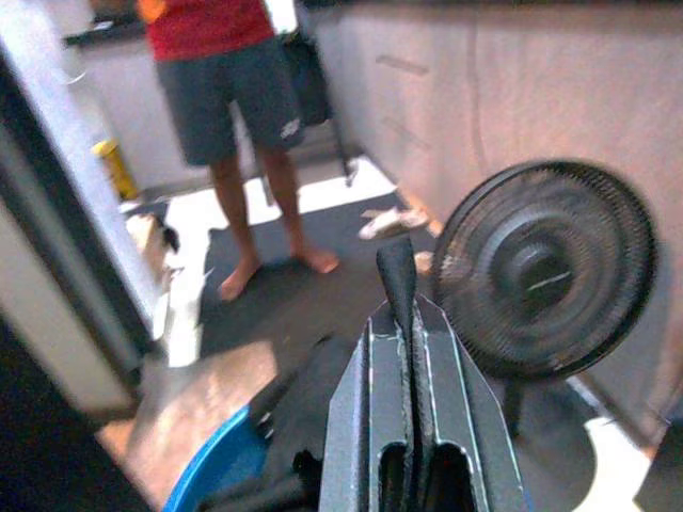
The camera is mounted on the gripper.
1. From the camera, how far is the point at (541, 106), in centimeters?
85.8 cm from the camera.
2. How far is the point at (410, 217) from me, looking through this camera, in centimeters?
156.7 cm or so.
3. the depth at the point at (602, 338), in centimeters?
Its depth is about 65.5 cm.
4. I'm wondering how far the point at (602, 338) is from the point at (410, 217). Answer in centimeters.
I'd say 96.3 cm.
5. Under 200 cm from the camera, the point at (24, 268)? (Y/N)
Y
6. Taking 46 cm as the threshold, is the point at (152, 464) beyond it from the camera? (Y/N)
Y
